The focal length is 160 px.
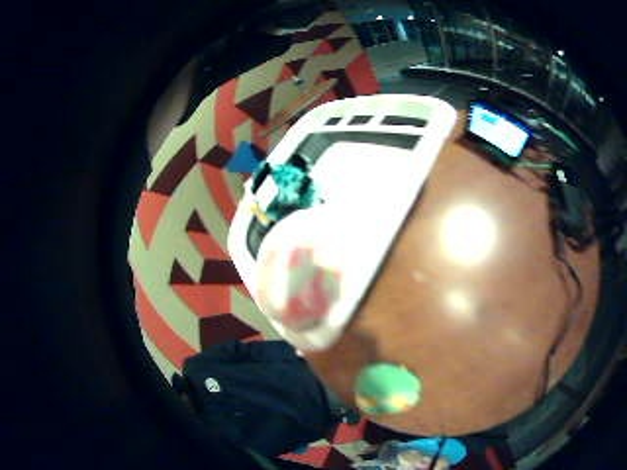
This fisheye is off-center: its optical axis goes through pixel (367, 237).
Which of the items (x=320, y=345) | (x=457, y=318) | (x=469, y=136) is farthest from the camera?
(x=469, y=136)

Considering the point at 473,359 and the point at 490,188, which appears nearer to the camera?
the point at 473,359

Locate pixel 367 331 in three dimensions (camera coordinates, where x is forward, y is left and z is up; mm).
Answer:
(227, 0, -151)

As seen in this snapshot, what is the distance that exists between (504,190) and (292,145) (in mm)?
434

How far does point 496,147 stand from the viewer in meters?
0.220

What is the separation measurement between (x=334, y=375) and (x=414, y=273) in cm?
23.6

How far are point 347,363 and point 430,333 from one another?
0.147 meters

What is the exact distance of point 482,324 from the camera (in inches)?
6.77

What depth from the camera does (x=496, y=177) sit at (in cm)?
22.8

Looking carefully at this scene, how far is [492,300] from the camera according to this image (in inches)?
7.00

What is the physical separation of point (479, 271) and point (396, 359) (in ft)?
0.602

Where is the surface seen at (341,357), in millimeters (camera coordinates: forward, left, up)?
(224, 44, -208)

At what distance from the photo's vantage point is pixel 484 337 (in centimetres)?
16.3

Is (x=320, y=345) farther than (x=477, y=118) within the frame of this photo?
No

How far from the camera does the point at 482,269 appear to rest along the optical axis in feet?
0.649

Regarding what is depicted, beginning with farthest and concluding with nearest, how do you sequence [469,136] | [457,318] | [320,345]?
[469,136], [457,318], [320,345]

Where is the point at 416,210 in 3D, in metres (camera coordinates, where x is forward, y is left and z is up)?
(0.264, -0.083, 0.045)

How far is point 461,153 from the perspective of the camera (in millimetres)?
269

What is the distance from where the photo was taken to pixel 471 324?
17.9 cm

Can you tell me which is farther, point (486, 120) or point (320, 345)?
point (486, 120)

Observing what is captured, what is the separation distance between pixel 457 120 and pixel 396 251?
380mm

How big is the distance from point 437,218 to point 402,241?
7.1cm

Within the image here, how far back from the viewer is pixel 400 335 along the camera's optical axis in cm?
20.9
